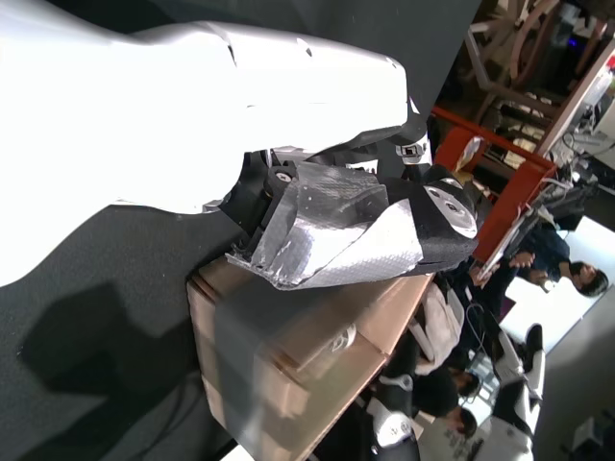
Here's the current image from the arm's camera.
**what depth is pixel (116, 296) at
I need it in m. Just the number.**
0.225

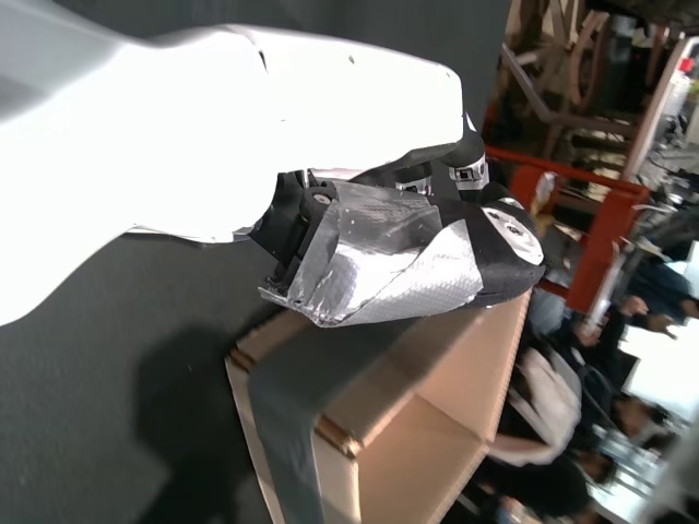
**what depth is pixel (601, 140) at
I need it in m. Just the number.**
3.219

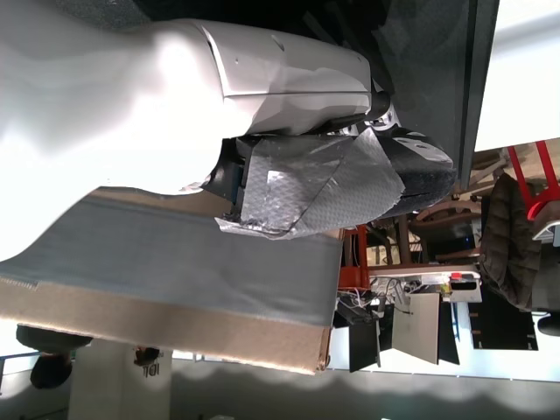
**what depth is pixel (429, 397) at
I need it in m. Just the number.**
4.668

